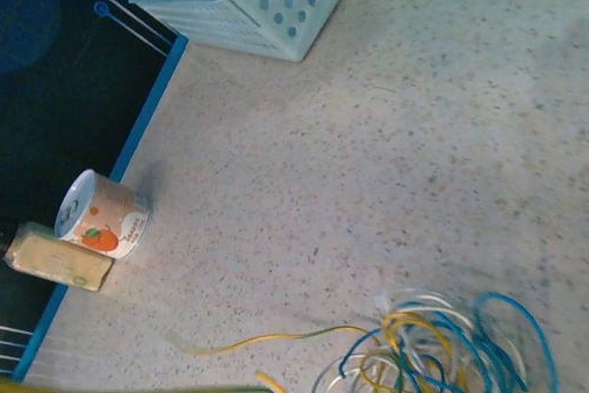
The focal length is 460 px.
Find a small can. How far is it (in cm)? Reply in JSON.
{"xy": [102, 215], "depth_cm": 42.8}
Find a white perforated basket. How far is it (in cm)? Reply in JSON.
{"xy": [267, 11], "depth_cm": 33.9}
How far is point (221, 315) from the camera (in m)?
0.325
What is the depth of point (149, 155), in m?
0.531
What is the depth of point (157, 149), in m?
0.522
